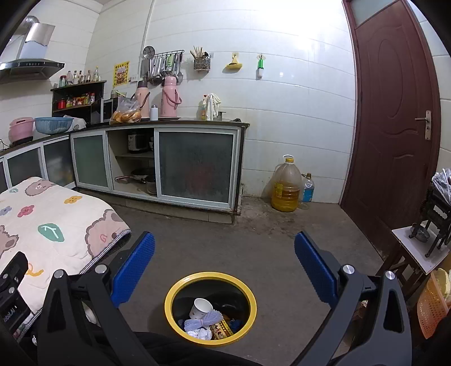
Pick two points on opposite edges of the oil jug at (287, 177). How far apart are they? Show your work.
Real size ≈ 52.8 cm
Edges: (285, 212), (289, 155)
Size in the image = √((289 - 285)² + (212 - 155)²) = 57 px
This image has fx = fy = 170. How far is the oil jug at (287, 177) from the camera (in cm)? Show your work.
Depth = focal length × real size / size in the image = 170 × 52.8 / 57 = 157.5 cm
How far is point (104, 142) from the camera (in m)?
1.206
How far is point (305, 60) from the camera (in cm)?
127.0
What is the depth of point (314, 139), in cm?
152.9
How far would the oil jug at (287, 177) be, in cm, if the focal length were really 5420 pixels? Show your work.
Depth = focal length × real size / size in the image = 5420 × 52.8 / 57 = 5020.6 cm
